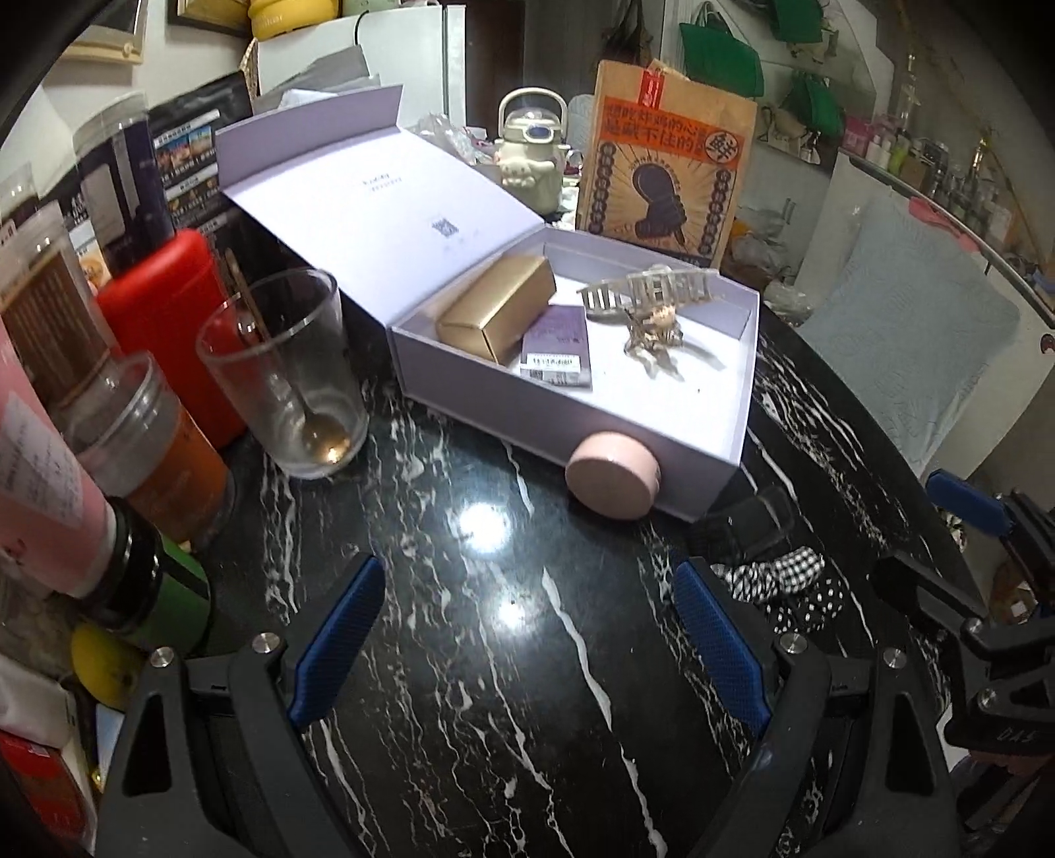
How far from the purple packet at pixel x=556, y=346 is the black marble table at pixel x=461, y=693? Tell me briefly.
Roughly 0.236 m.
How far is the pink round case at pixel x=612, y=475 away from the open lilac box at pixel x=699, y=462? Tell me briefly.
~0.046 m
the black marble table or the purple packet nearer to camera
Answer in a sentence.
The black marble table is closer to the camera.
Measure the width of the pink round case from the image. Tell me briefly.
roughly 0.048 m
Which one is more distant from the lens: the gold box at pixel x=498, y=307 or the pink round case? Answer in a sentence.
That would be the gold box.
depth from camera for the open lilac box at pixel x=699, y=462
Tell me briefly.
0.192 m from the camera.
